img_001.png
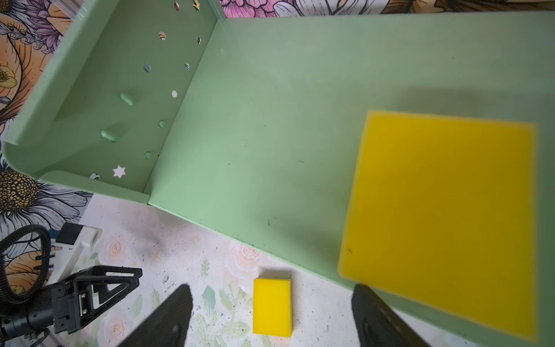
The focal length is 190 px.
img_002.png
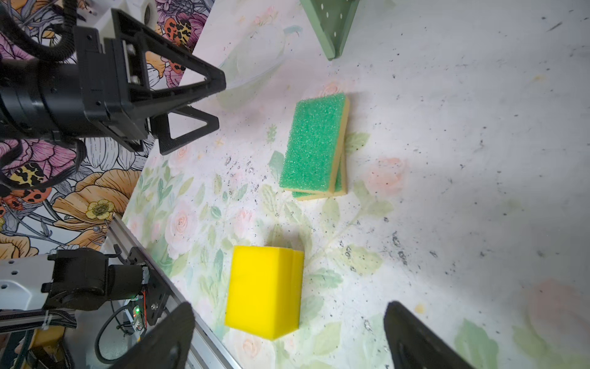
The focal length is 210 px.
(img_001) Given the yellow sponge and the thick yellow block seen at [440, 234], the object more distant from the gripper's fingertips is the yellow sponge.
